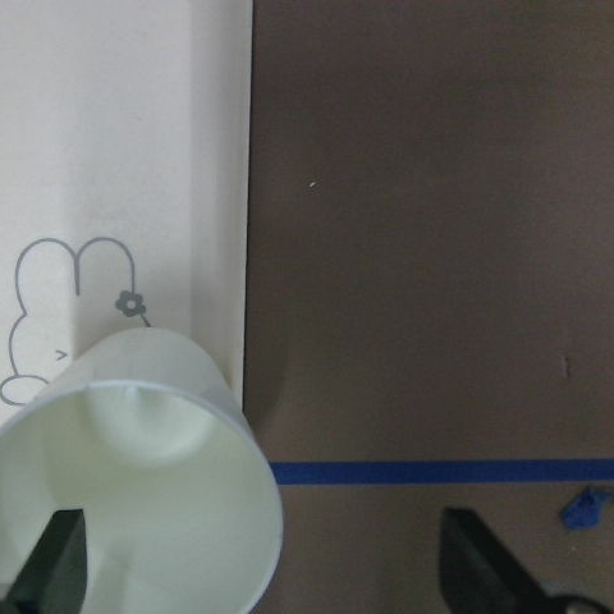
Robot, how far forward along the gripper's pointing direction is the white cup from your fingertips? 6.6 centimetres ahead.
Estimate how far the white cup sits to the left or right of the gripper tips. Estimate: 4.5 centimetres left.
